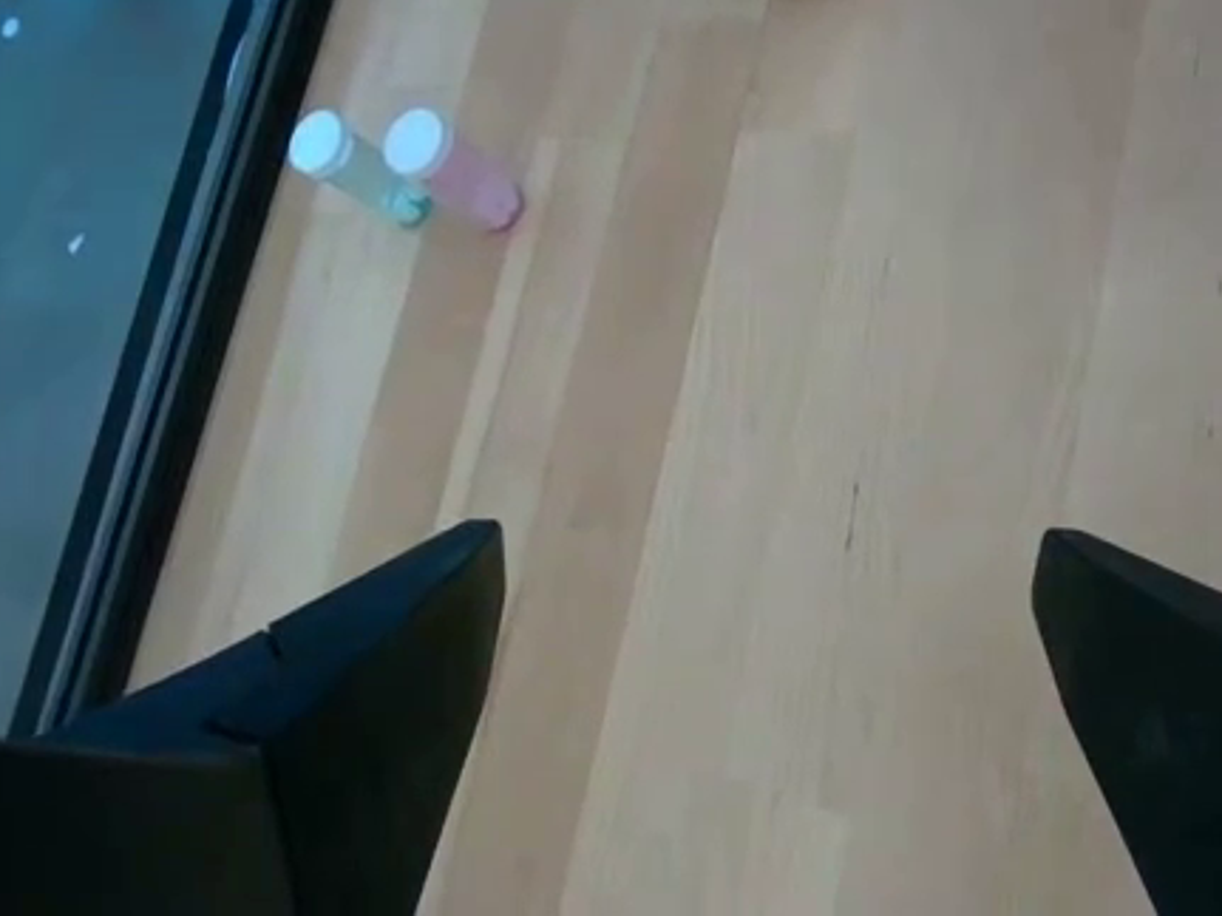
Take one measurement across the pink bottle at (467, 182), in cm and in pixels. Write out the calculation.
Real size ≈ 6.4 cm
Endpoints: (392, 123), (514, 220)
Apparent size = √((514 − 392)² + (220 − 123)²) = 156 px
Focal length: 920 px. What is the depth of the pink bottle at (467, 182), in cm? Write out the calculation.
Distance = focal length × real size ÷ apparent size = 920 × 6.4 ÷ 156 = 37.7 cm
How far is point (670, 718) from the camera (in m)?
0.33
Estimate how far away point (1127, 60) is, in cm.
31.5
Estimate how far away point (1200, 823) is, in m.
0.08
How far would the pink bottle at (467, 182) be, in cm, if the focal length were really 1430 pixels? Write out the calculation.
Distance = focal length × real size ÷ apparent size = 1430 × 6.4 ÷ 156 = 58.7 cm
